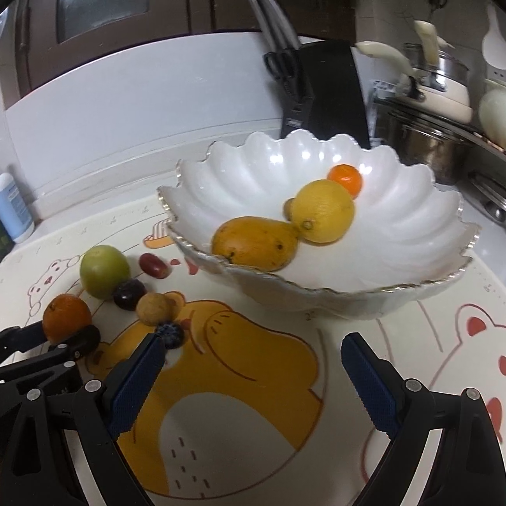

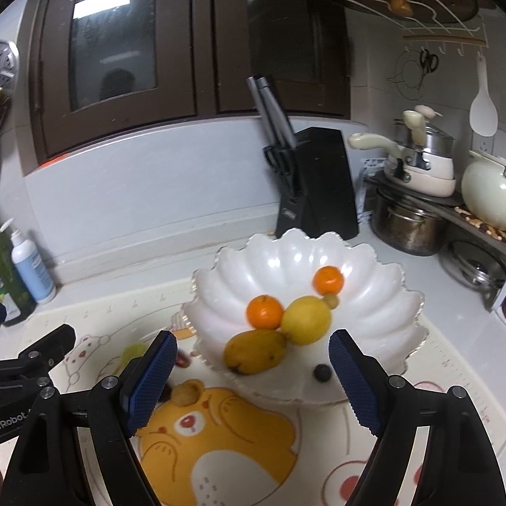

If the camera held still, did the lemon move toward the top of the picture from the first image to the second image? No
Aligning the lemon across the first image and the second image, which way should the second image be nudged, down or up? Up
